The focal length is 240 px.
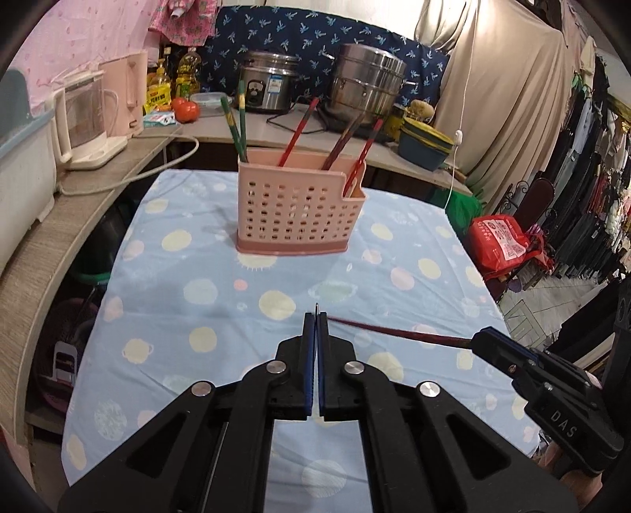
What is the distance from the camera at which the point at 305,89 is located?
3.343ft

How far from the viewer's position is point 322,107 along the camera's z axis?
2.868 ft

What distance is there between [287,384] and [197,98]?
954 millimetres

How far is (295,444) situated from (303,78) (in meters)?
1.322

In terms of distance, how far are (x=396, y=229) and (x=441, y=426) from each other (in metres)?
0.483

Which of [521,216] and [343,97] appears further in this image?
[521,216]

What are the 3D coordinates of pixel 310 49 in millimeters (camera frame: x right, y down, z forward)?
(-27, -968, 829)

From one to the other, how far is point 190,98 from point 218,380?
0.937 metres

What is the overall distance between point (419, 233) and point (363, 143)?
1.539ft

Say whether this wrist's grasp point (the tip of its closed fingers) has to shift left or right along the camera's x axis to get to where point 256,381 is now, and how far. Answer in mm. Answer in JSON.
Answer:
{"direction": "left", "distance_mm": 19}

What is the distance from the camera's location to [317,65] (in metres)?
0.910

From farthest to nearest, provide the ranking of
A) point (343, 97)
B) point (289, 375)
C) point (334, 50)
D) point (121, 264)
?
point (334, 50)
point (343, 97)
point (121, 264)
point (289, 375)

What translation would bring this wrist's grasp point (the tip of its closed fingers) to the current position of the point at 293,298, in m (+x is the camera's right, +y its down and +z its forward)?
(-0.030, 0.022, 0.194)

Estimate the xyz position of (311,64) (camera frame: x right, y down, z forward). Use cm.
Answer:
(-2.0, -92.5, 90.3)

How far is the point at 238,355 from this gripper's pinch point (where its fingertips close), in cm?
16.9

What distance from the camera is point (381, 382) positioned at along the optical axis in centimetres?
6.8

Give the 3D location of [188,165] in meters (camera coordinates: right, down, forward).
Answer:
(-0.458, -0.325, 0.747)

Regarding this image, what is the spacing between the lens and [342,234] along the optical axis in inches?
15.50

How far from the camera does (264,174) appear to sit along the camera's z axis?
0.277m

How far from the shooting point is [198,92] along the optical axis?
758 mm

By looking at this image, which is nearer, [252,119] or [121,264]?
[121,264]

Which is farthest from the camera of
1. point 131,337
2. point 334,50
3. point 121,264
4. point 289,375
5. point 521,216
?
point 521,216

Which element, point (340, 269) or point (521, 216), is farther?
point (521, 216)

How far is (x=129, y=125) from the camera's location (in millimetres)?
429

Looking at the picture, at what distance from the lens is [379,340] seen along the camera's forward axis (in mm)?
304

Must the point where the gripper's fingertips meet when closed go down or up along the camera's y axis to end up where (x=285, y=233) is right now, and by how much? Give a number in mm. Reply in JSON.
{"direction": "up", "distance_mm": 67}

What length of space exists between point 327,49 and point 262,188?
1.052 m
